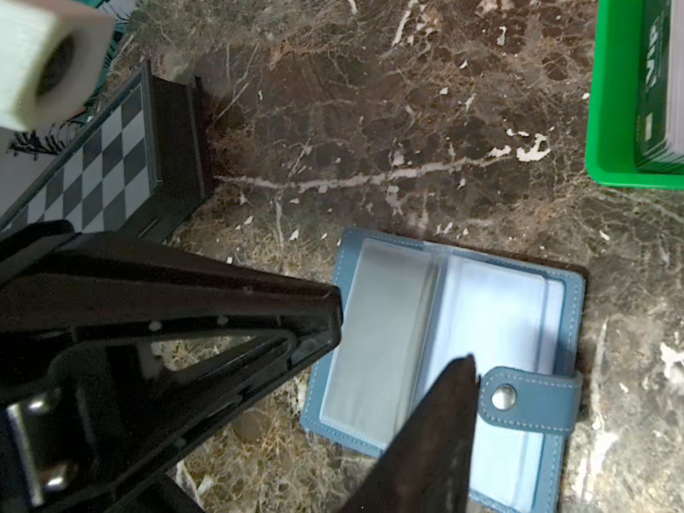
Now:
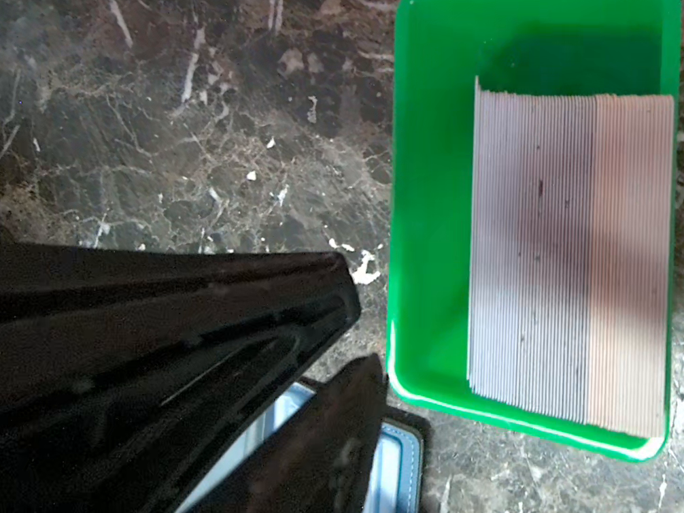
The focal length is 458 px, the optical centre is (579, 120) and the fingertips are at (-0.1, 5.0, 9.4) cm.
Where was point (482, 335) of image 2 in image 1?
[678, 102]
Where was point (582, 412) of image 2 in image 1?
out of view
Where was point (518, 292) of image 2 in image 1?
out of view
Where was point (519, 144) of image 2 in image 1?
out of view
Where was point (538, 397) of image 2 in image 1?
out of view
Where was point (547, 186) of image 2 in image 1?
out of view
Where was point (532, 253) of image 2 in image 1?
out of view
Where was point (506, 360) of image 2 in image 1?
out of view
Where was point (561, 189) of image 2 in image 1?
out of view
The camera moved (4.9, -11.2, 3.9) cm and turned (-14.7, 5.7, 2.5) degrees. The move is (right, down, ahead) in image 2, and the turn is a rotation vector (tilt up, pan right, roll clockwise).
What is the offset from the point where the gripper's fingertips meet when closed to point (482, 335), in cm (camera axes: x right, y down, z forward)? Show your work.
Match in image 1: (678, 102)
Lens distortion: small
Without the rotation = (678, 102) rotated by (14.7, -5.7, -2.5) degrees = (631, -22)
Shift in y = -22 - 335 = -357 px
Pixels from centre = -22 - 120 = -142 px
Depth = (focal length · move down - pixels from centre · move ahead) / shift = (458 · (-11.2) - (-142) · 3.9) / (-357) = (-5129.6 - (-553.8)) / (-357) = -4575.8 / (-357) = 12.8 cm
Right of the camera ≈ -2.7 cm
Down from the camera ≈ 5.6 cm
Offset = (right, down, depth) - fingertips = (-2.7, 5.6, 12.8) - (-0.1, 5.0, 9.4) = (-2.6, 0.6, 3.4) cm
Between the fingers? no
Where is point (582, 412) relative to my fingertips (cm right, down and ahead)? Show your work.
Match in image 1: out of view, so can't triangulate
Depth by eye ≈ 12.5 cm
Right of the camera ≈ 0.1 cm
Down from the camera ≈ 7.4 cm
Offset = (right, down, depth) - fingertips = (0.1, 7.4, 12.5) - (-0.1, 5.0, 9.4) = (0.2, 2.4, 3.1) cm
Between the fingers? no
